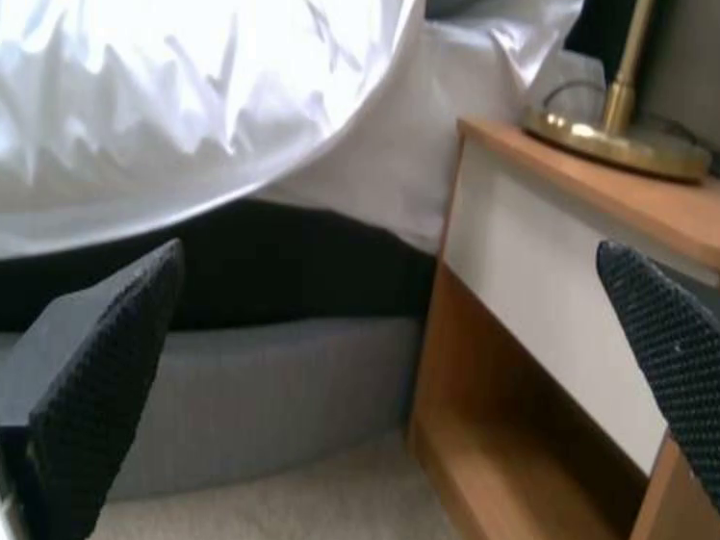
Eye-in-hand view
Let me know the depth of the surface at (699, 47). Use mm.
It's about 679 millimetres away.

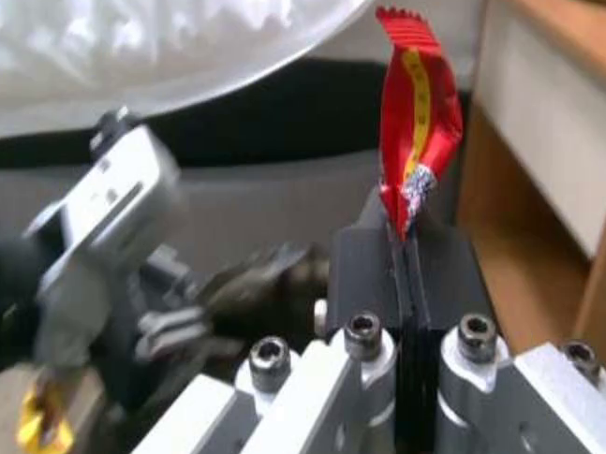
Let me know the depth of the surface at (573, 311). Use mm.
It's about 723 millimetres away.

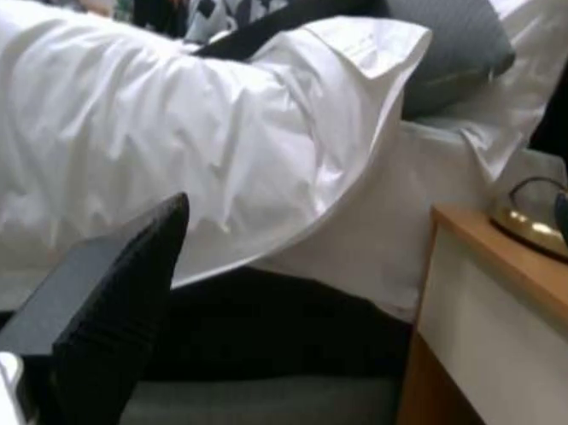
Let me know the depth of the surface at (421, 87). Use mm.
It's about 661 millimetres away.

